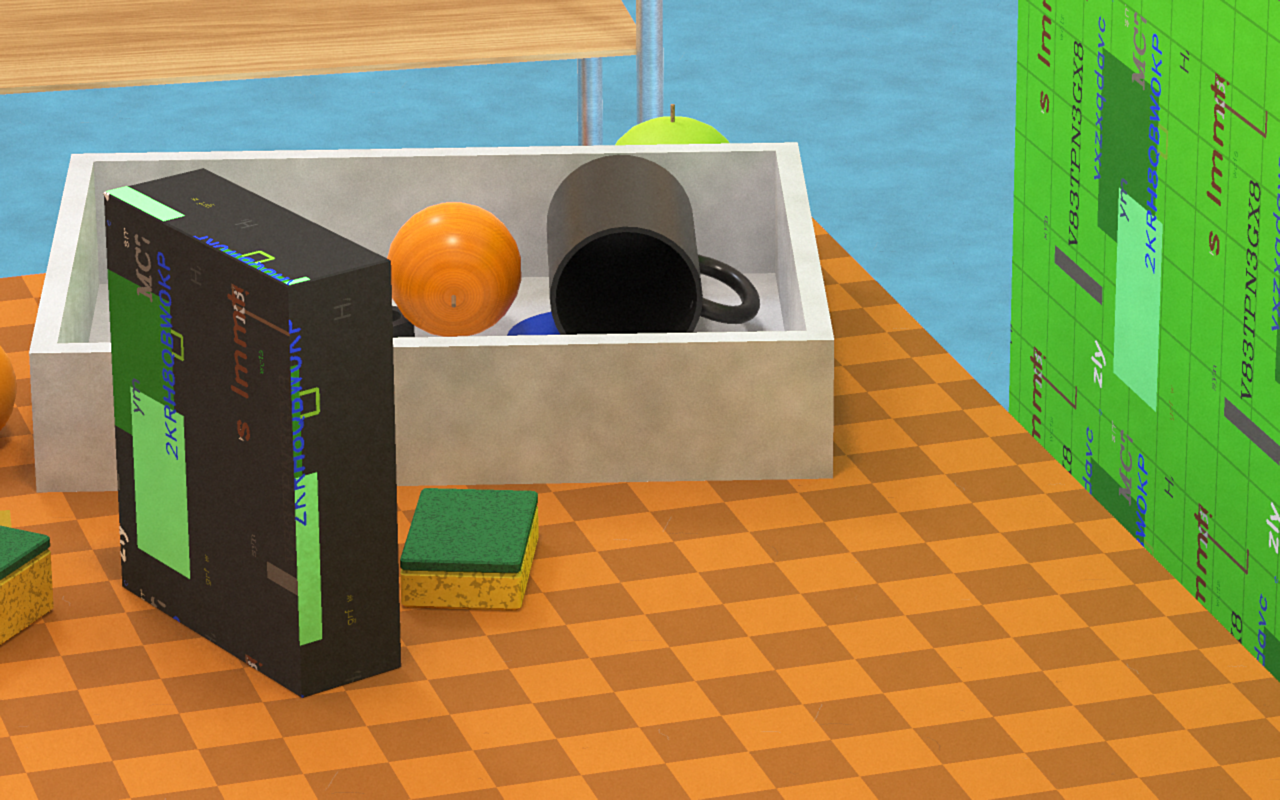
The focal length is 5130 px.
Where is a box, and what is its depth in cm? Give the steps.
Location: (255, 428)
Edges: (245, 189), (268, 676)
Span in the image = √((268 - 245)² + (676 - 189)²) = 488 px
Physical span ≈ 22.6 cm
Depth = focal length × physical span / span in the image = 5130 × 22.6 / 488 = 237.6 cm
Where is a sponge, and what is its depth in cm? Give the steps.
Location: (469, 549)
Edges: (404, 547), (534, 551)
Span in the image = √((534 - 404)² + (551 - 547)²) = 130 px
Physical span ≈ 6.3 cm
Depth = focal length × physical span / span in the image = 5130 × 6.3 / 130 = 248.6 cm
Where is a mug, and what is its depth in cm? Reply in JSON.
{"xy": [632, 254], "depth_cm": 280.0}
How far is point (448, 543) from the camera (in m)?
2.449
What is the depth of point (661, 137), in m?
2.864
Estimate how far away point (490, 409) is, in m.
2.566
